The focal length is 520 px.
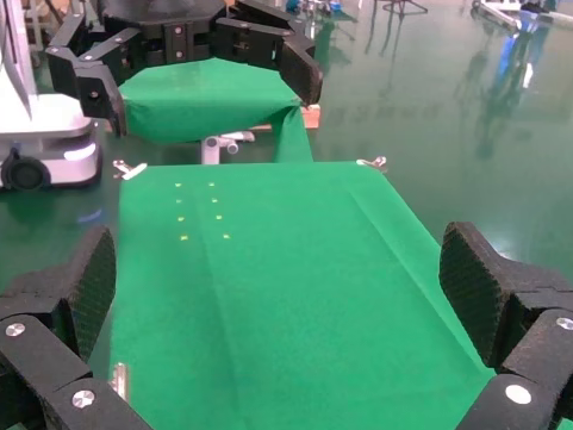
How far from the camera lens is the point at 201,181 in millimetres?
1106

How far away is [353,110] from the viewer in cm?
306.7

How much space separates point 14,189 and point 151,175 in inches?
49.11

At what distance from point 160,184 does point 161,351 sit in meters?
0.475

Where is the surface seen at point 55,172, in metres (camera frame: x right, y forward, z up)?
(-0.954, 2.070, 0.176)

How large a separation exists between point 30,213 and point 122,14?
1863 mm

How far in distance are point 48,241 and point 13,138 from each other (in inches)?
18.23

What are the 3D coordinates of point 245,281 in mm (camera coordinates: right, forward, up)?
(-67, 840, -108)

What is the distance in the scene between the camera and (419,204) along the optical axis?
2.278m

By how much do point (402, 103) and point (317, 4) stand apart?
7.043 ft

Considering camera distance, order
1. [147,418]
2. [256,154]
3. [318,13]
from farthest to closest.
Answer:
[318,13]
[256,154]
[147,418]

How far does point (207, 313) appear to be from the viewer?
2.538 feet

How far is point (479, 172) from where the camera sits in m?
2.514

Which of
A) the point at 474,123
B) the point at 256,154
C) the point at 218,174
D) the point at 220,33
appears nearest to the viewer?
the point at 220,33

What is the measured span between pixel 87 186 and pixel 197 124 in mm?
788

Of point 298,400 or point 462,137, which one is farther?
point 462,137

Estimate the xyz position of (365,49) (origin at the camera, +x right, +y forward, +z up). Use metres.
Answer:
(0.597, 4.036, 1.275)

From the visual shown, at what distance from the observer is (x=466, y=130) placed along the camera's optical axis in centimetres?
288.3

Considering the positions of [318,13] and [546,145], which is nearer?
[546,145]

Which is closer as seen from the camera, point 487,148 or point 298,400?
point 298,400

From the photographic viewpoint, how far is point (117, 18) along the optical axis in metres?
0.304

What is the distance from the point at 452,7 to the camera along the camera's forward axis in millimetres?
5173

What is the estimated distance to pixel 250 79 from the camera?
1.688 meters
